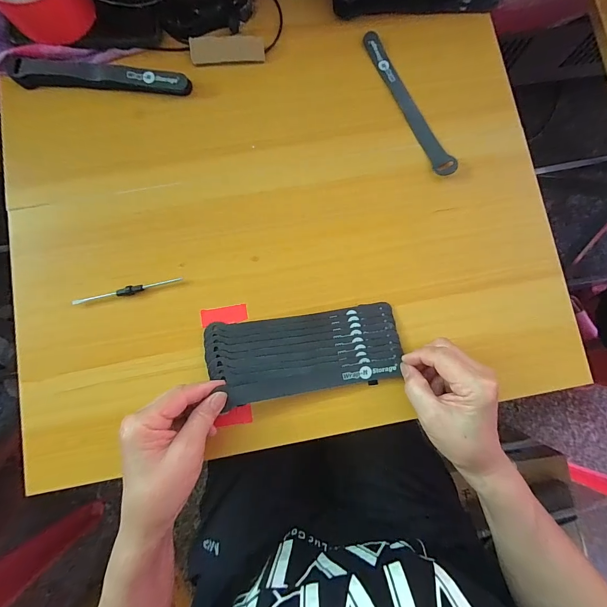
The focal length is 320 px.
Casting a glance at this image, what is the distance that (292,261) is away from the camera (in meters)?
0.353

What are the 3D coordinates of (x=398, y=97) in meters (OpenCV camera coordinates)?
(0.113, -0.245, 0.352)

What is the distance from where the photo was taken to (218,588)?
0.398m

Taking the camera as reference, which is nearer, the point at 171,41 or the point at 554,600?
the point at 554,600

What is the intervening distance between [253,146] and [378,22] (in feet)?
0.718

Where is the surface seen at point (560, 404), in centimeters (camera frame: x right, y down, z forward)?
(72.6, 28.1, 88.8)

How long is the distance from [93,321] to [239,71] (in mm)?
327

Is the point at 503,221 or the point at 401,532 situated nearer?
the point at 503,221

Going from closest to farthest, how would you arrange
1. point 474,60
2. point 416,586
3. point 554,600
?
point 416,586 → point 554,600 → point 474,60

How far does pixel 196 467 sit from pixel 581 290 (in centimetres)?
106.9

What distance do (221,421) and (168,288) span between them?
15.1 centimetres

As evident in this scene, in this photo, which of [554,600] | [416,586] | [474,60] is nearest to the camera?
[416,586]

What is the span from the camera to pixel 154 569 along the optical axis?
0.287 meters

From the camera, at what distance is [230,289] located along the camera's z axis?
352 mm

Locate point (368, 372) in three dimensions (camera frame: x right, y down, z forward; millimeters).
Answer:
(68, 69, 333)

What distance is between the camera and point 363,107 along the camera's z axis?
0.360 m

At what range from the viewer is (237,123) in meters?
0.359

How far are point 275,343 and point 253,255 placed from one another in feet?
0.326

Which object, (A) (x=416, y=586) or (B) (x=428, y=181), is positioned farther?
(B) (x=428, y=181)

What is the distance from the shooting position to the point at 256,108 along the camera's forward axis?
0.362 m

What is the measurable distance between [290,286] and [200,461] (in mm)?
180

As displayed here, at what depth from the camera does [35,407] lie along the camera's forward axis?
356 millimetres

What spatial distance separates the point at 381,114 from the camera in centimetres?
35.6
